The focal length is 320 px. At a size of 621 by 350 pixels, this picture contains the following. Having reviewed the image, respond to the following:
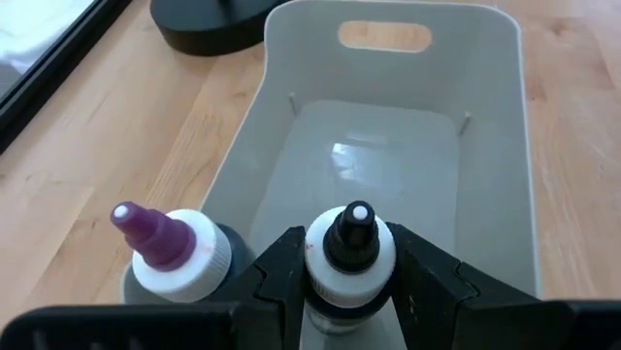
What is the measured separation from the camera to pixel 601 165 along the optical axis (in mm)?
179

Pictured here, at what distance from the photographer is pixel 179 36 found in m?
0.263

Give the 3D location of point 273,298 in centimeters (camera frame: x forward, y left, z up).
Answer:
(6.1, 0.8, -2.3)

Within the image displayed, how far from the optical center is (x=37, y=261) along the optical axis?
19.4cm

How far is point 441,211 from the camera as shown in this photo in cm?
17.7

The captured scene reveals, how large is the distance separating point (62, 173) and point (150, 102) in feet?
0.262

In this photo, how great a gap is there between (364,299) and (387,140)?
0.135 meters

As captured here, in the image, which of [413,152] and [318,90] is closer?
[413,152]

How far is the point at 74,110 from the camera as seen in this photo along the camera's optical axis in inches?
9.91

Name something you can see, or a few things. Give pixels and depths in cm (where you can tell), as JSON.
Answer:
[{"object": "purple-tipped bottle", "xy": [167, 251]}, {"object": "small food coloring bottle", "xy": [351, 251], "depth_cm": 8.0}]

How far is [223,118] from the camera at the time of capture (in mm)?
229

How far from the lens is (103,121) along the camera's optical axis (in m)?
0.243

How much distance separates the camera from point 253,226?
18.6 cm

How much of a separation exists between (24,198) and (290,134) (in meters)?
0.191

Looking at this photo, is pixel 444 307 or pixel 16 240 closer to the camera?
pixel 444 307

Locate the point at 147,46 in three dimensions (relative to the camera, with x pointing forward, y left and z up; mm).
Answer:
(279, 149, 118)

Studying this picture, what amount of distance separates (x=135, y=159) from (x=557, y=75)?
298 millimetres

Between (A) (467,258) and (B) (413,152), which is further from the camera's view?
(B) (413,152)
